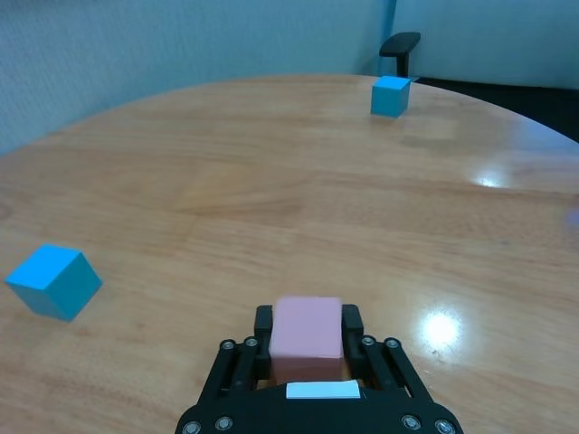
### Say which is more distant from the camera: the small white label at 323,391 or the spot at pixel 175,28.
the spot at pixel 175,28

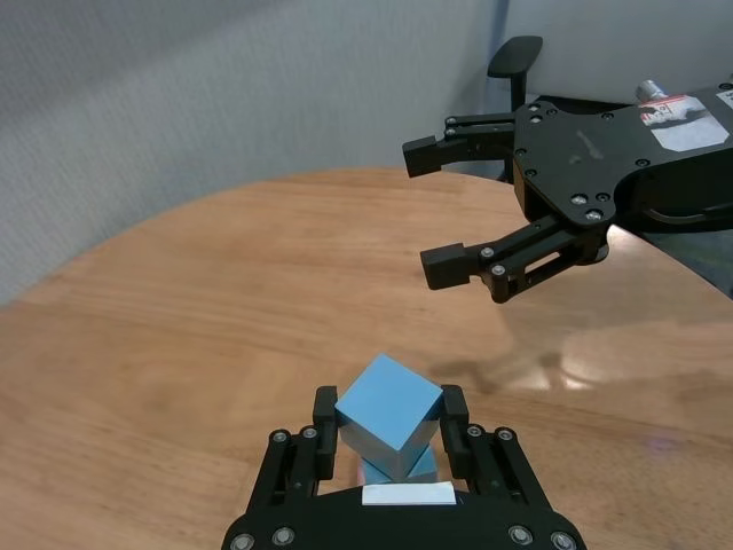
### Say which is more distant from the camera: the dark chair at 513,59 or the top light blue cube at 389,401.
the dark chair

